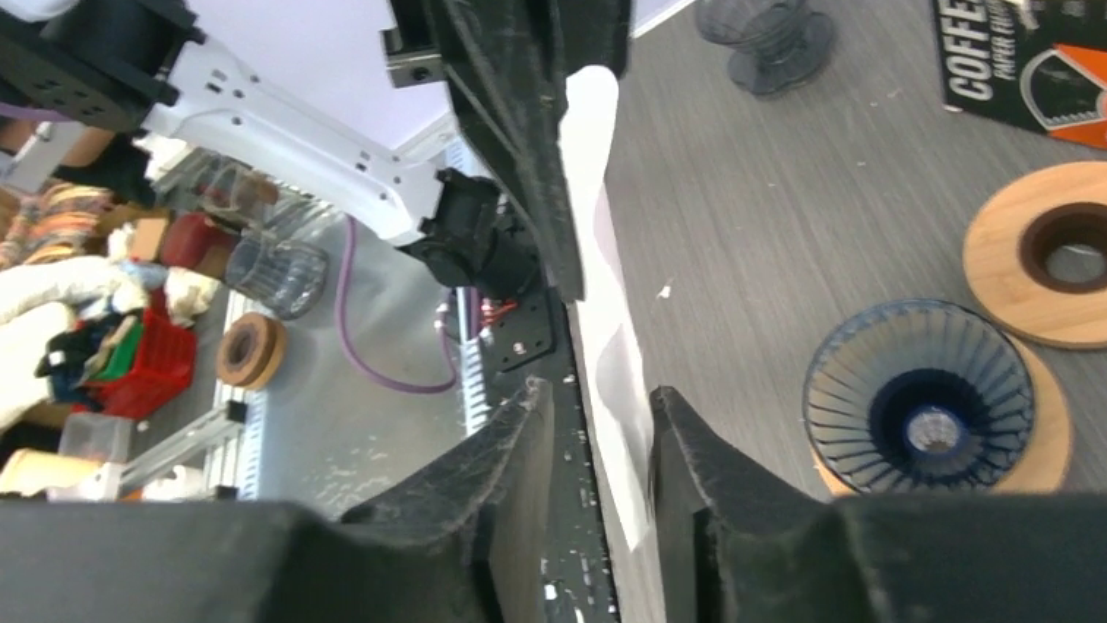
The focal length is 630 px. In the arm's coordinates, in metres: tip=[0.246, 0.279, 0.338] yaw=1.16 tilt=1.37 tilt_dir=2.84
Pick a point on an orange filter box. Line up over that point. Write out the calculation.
Orange filter box: pixel (1074, 37)
Going straight down, the gripper lands at: (855, 548)
Gap right in the image ~ 0.180 m
Gap up in the image ~ 0.244 m
Image right, in the arm's axes = (cos(yaw), sin(yaw)) = (cos(1.16), sin(1.16)) = (0.399, 0.917)
Image up, in the arm's axes = (-sin(yaw), cos(yaw)) = (-0.917, 0.399)
Move = gap right * image right + gap up * image up = 0.180 * (0.399, 0.917) + 0.244 * (-0.917, 0.399) = (-0.152, 0.262) m
Target = tip + move = (0.246, 0.279) + (-0.152, 0.262) = (0.094, 0.541) m
Length of the move = sqrt((-0.152)**2 + 0.262**2) = 0.303 m
Lined up before the move (within 0.02 m)? 0.303 >= 0.02, so no
